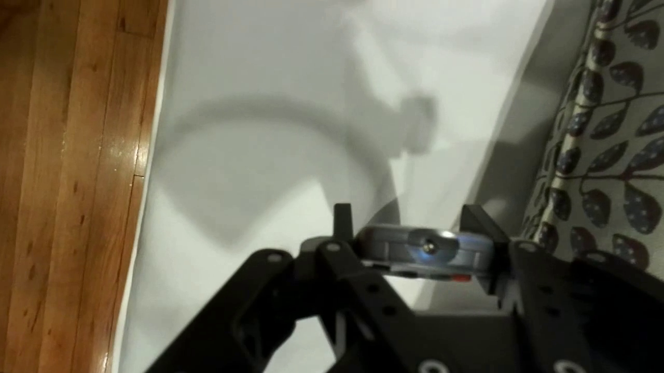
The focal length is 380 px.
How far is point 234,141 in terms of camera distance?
24.2 cm

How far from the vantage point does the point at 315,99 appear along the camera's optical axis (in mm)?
241

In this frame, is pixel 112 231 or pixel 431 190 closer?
pixel 431 190

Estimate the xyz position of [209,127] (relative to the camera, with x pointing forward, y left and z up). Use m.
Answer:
(0.239, 0.079, 0.038)

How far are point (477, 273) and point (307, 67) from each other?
161 mm

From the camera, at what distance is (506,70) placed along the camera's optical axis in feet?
0.822

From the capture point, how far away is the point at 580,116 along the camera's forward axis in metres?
0.201

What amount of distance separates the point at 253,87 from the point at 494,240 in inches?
6.67

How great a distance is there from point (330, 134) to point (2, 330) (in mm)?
1010

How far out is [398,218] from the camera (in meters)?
0.261

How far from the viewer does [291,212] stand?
253mm

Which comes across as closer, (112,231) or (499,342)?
(499,342)

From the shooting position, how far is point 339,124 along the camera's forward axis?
0.246 metres

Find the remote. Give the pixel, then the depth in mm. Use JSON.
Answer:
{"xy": [425, 250], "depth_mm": 140}

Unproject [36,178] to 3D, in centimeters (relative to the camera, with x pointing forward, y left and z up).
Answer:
(79.3, 62.2, 1.9)

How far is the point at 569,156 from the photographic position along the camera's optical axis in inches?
7.92

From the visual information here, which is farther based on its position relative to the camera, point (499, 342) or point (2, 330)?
point (2, 330)

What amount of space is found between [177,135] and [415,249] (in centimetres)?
17.2
